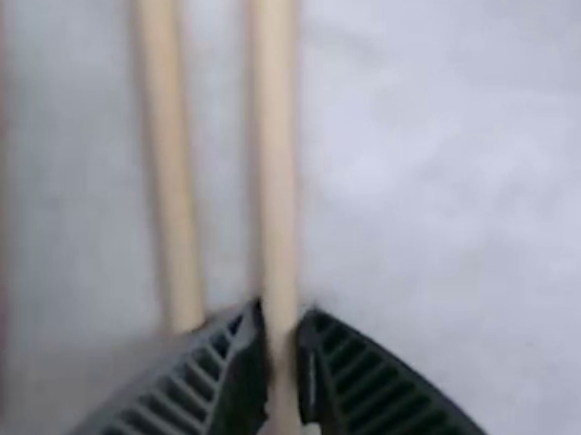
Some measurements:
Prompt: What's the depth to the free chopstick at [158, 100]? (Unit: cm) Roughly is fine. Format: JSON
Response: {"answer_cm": 14}

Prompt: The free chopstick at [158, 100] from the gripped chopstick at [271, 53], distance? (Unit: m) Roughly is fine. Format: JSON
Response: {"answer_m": 0.03}

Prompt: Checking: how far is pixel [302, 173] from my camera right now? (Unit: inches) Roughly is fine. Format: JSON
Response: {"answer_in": 5}

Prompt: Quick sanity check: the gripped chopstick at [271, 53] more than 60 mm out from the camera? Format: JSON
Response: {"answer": true}

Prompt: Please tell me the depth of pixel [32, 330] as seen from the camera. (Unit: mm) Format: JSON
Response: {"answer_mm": 157}

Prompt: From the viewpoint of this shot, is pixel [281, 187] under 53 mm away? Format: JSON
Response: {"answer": false}

